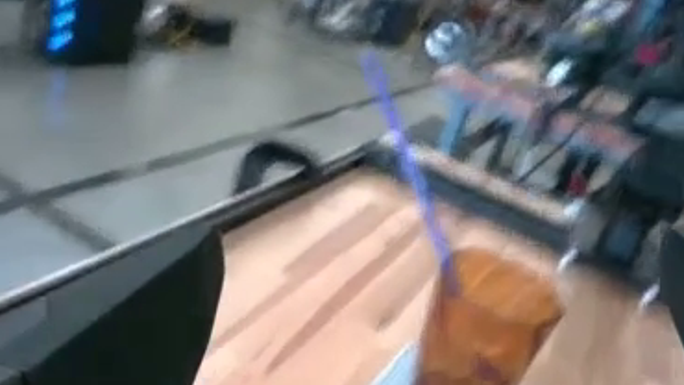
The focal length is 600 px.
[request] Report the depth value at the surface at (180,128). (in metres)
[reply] The scene depth at the surface at (180,128) is 3.20 meters.
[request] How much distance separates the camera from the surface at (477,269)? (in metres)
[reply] In camera coordinates, the surface at (477,269) has a depth of 0.46 meters.
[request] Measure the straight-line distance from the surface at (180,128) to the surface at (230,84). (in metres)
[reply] The direct distance between the surface at (180,128) and the surface at (230,84) works out to 1.01 meters.
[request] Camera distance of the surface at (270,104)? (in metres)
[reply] Measured from the camera, the surface at (270,104) is 3.94 meters away.
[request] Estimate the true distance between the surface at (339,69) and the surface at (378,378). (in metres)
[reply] The 3D distance between the surface at (339,69) and the surface at (378,378) comes to 4.98 meters.
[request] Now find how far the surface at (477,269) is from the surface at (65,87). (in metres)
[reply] distance from the surface at (65,87) to the surface at (477,269) is roughly 3.25 meters
